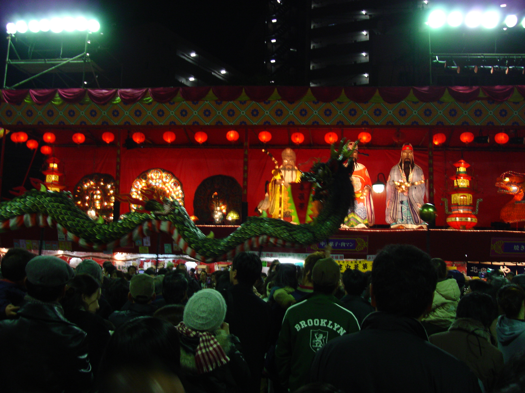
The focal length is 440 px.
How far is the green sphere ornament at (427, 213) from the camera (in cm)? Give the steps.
Opposite edges: (428, 202), (428, 222)
Real size ≈ 34.0 cm
Apparent size = 222 − 202 = 20 px
Distance from the camera = focal length × real size ÷ apparent size = 440 × 34.0 ÷ 20 = 748.0 cm
